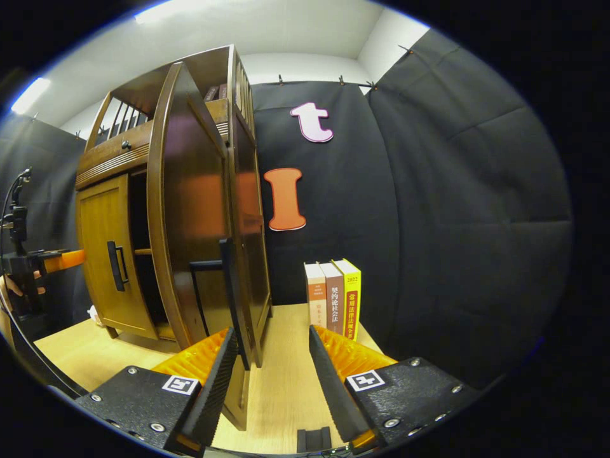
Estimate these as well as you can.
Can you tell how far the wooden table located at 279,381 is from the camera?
around 372 millimetres
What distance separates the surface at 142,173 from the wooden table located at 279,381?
around 696 millimetres
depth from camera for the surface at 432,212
around 801 millimetres
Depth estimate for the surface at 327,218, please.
around 963 millimetres
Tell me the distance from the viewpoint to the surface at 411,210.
around 913 millimetres
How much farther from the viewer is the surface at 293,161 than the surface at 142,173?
around 576 millimetres
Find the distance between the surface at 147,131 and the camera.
around 352 millimetres
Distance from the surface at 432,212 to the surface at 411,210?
around 127 millimetres
